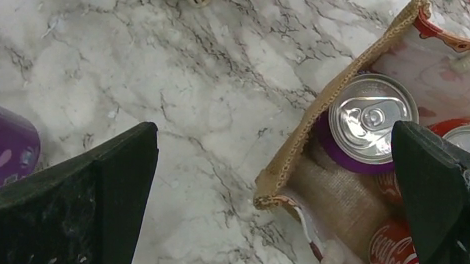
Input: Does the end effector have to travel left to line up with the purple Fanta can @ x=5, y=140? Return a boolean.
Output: true
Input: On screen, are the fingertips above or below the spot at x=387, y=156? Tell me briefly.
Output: In the shot, the fingertips are above the spot at x=387, y=156.
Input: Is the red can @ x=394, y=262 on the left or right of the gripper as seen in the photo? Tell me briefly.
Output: Hmm, right.
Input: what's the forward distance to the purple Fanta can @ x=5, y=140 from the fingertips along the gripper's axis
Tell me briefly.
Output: 5.9 cm ahead.
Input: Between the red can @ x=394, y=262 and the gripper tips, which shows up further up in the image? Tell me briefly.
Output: In the image, the gripper tips appear further up.
